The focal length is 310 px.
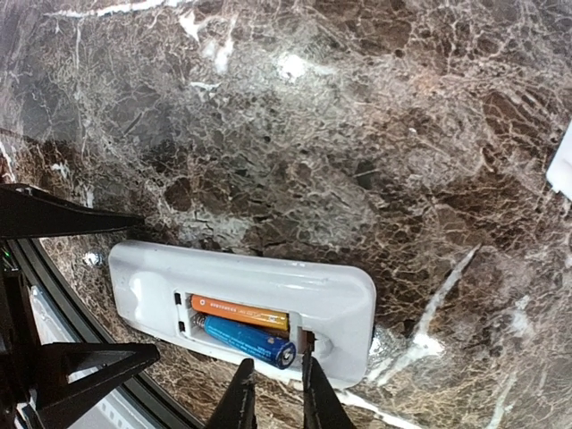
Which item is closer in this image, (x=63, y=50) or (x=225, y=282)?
(x=225, y=282)

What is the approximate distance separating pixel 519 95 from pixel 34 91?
12.57 inches

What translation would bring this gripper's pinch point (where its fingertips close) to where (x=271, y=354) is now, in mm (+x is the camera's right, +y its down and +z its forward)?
(-3, -3, 7)

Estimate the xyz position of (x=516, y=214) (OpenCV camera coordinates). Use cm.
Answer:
(8.3, 0.0, 8.4)

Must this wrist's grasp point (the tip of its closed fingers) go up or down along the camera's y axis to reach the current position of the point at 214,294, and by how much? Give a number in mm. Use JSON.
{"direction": "up", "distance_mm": 21}

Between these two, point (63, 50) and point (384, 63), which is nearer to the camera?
point (384, 63)

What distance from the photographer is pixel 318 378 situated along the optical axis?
77 millimetres

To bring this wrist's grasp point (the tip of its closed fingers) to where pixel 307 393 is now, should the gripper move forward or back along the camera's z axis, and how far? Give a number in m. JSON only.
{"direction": "back", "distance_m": 0.019}

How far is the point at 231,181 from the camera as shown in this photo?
4.93 inches

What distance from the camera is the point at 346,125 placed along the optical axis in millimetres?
103

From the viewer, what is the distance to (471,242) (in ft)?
0.302

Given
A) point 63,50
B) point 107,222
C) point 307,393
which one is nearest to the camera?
point 307,393

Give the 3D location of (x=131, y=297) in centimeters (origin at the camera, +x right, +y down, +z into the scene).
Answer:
(-7.1, 4.0, 13.4)

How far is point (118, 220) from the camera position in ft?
0.440

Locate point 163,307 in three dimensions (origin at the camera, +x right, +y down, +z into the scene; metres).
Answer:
(-0.051, 0.041, 0.125)

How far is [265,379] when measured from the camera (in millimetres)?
136

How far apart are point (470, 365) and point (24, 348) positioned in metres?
0.222

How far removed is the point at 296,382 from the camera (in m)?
0.129

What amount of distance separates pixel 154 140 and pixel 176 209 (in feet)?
0.119

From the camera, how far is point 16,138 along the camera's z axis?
214 mm

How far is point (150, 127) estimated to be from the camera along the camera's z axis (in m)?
0.138

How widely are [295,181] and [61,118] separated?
0.592 ft

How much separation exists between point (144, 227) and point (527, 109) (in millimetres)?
178

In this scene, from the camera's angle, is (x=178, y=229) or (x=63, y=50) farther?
(x=63, y=50)

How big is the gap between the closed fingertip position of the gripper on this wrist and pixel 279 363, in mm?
7

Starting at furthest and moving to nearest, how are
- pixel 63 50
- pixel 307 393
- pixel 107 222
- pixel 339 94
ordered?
pixel 63 50 → pixel 107 222 → pixel 339 94 → pixel 307 393

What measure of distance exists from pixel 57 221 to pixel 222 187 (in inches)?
2.89
